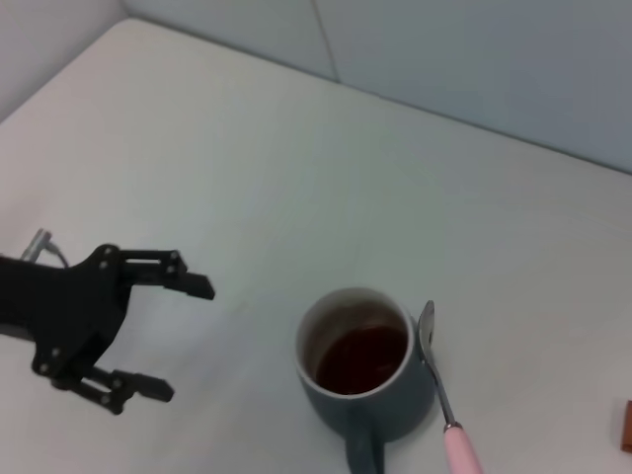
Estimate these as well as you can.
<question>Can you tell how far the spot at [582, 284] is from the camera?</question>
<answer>approximately 45.0 centimetres</answer>
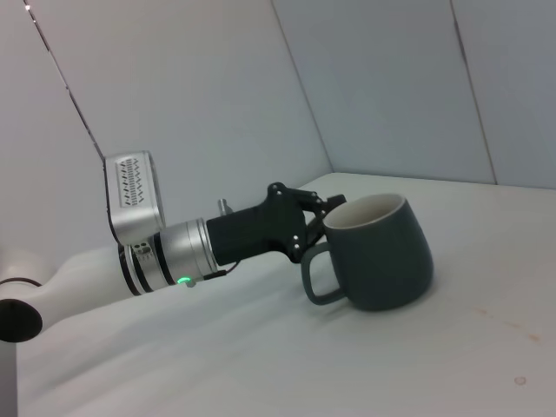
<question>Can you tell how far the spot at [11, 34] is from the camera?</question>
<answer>approximately 76.3 centimetres</answer>
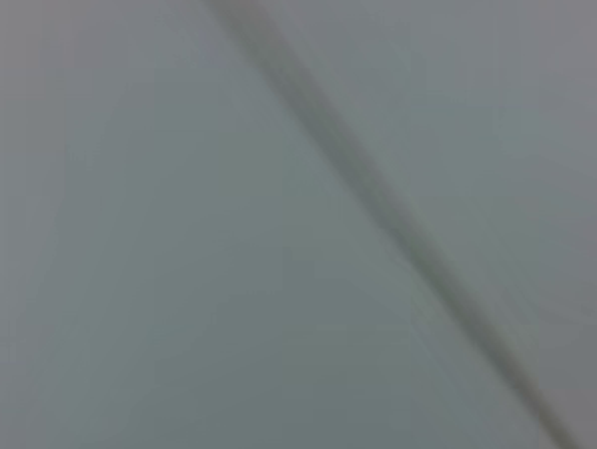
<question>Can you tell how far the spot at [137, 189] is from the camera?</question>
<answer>approximately 53.1 centimetres</answer>
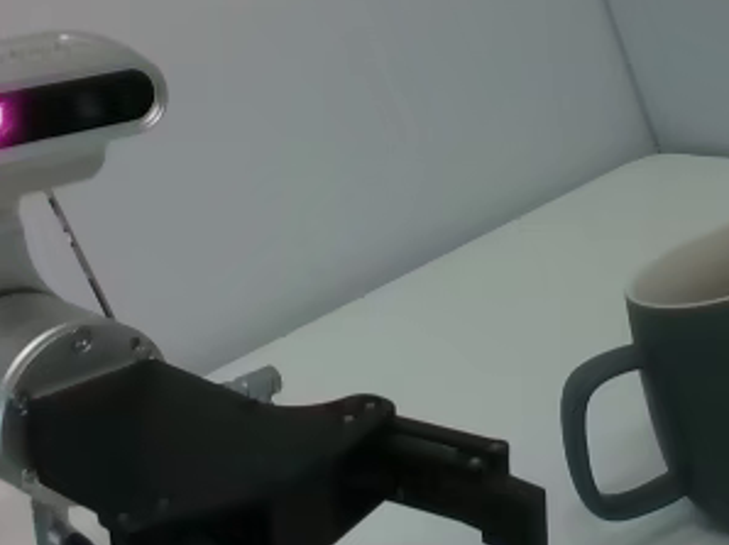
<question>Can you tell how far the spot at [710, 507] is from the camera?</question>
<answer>approximately 49.5 centimetres</answer>
